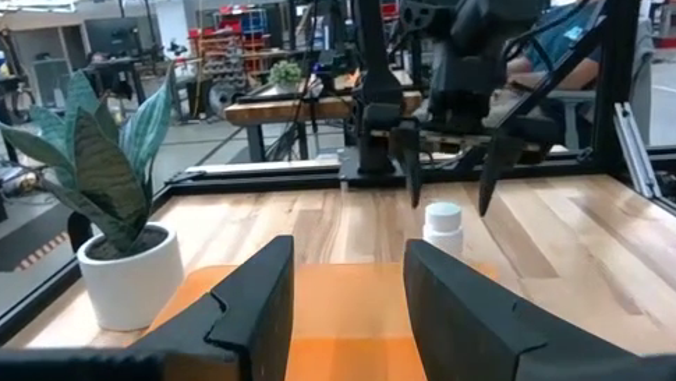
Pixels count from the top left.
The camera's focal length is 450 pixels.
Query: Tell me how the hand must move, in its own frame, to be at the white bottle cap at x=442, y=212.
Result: right: 122 mm; down: 133 mm; forward: 335 mm
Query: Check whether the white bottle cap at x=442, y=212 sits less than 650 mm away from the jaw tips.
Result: yep
